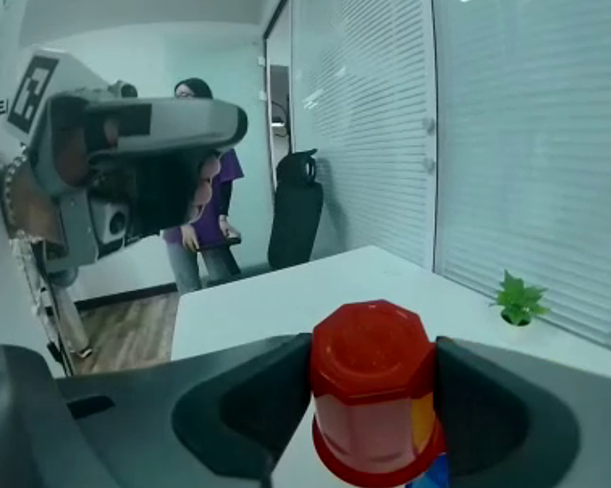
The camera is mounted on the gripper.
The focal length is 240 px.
Which is nearer to the camera, would you say: point 338,197 or point 324,235?
Answer: Between point 338,197 and point 324,235, the one that comes first in depth is point 338,197.
Which is nearer to the camera, would you say: point 416,50 or point 290,172?
Answer: Between point 416,50 and point 290,172, the one that comes first in depth is point 416,50.
Which is nearer to the camera, would you say: point 419,57 or point 333,223?
Answer: Between point 419,57 and point 333,223, the one that comes first in depth is point 419,57.
How far is point 304,13 to point 324,235?
Answer: The actual distance between point 304,13 and point 324,235 is close to 120.6 cm.
Depth reading at point 304,13?
Answer: From where the picture was taken, point 304,13 is about 101.0 cm away.
What is the distance between point 333,223 and point 419,57, measured point to point?
Answer: As the crow flies, point 333,223 to point 419,57 is 76.6 cm.
